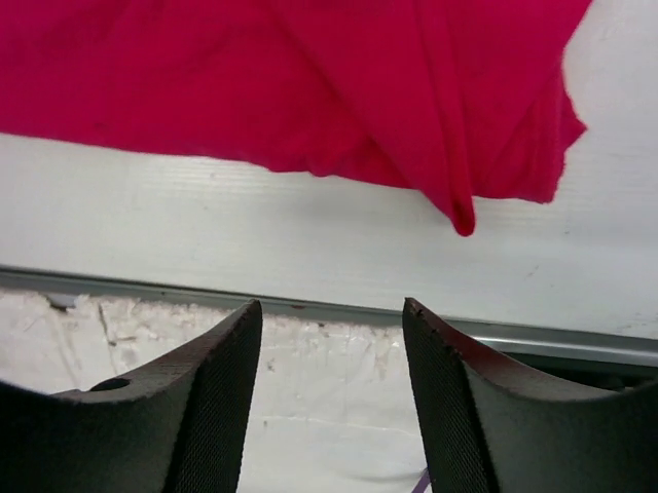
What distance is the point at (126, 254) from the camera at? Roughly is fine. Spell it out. twenty-six centimetres
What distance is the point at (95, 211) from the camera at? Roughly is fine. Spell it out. twenty-five centimetres
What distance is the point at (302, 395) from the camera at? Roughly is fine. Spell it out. twenty-nine centimetres
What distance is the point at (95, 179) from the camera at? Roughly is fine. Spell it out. twenty-four centimetres
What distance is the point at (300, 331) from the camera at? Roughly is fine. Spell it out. twenty-six centimetres
